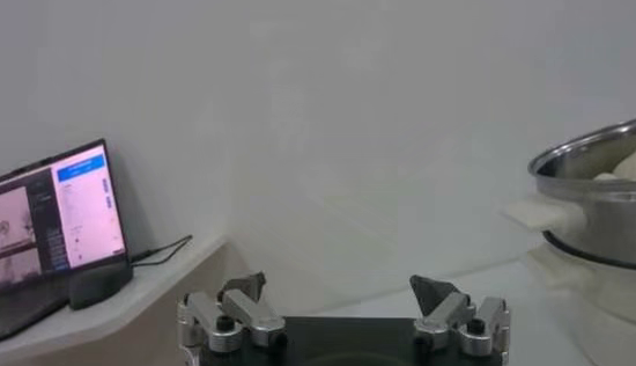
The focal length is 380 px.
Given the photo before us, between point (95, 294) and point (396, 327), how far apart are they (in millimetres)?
495

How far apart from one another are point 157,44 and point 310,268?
517 mm

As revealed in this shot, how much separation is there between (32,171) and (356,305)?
71.1 centimetres

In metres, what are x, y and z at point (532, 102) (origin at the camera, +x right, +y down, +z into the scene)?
(0.365, -0.137, 0.638)

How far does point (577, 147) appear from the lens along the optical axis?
0.445 m

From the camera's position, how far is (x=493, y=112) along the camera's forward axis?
0.650 meters

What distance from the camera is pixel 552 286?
1.115ft

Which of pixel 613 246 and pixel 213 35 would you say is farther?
pixel 213 35

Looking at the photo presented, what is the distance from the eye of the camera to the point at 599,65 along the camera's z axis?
2.008 ft

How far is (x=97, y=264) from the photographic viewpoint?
737 mm

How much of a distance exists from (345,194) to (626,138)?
42.1 centimetres

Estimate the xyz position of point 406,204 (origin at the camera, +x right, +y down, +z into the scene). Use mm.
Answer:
(163, 39, 696)

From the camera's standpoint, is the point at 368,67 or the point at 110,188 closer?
the point at 368,67

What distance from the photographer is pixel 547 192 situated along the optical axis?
0.352 m

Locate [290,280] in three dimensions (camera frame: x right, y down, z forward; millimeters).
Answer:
(-53, 193, 751)

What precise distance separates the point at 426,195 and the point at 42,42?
81.0 centimetres

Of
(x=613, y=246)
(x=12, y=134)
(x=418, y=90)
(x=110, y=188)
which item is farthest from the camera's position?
(x=12, y=134)

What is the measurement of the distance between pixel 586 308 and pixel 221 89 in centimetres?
64.3

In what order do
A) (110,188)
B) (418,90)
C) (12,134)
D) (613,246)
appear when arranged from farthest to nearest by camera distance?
(12,134)
(110,188)
(418,90)
(613,246)

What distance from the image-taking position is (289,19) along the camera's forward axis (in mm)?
681

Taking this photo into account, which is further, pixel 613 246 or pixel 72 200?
pixel 72 200

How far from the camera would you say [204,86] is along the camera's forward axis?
2.377 ft

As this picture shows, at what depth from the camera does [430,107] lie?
0.665 m
